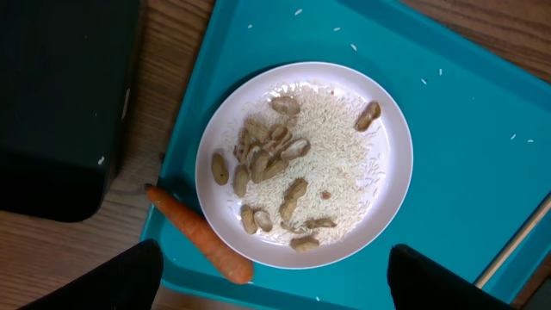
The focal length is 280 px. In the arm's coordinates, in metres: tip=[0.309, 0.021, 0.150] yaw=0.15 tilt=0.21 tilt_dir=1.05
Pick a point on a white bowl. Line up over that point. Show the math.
White bowl: at (276, 255)
Going straight down, the gripper lands at: (252, 147)
Error right in the image ≈ 0.020 m
Error up in the image ≈ -0.106 m
Image right, in the arm's axes = (cos(yaw), sin(yaw)) = (cos(0.15), sin(0.15)) = (0.989, 0.149)
Image up, in the arm's axes = (-sin(yaw), cos(yaw)) = (-0.149, 0.989)
Move = error right × image right + error up × image up = 0.020 × (0.989, 0.149) + (-0.106) × (-0.149, 0.989) = (0.036, -0.102) m
Target = tip + move = (0.309, 0.021) + (0.036, -0.102) = (0.345, -0.081) m
Distance to move = √(0.036² + (-0.102)²) = 0.108 m
Already lined up (within 0.02 m)? 0.108 ≥ 0.02, so no
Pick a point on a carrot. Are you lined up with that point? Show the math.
Carrot: at (234, 266)
Going straight down, the gripper lands at: (252, 147)
Error right in the image ≈ -0.019 m
Error up in the image ≈ -0.105 m
Image right, in the arm's axes = (cos(yaw), sin(yaw)) = (cos(0.15), sin(0.15)) = (0.989, 0.149)
Image up, in the arm's axes = (-sin(yaw), cos(yaw)) = (-0.149, 0.989)
Move = error right × image right + error up × image up = -0.019 × (0.989, 0.149) + (-0.105) × (-0.149, 0.989) = (-0.003, -0.107) m
Target = tip + move = (0.309, 0.021) + (-0.003, -0.107) = (0.306, -0.086) m
Distance to move = √((-0.003)² + (-0.107)²) = 0.107 m
Lined up (within 0.02 m)? 0.107 ≥ 0.02, so no
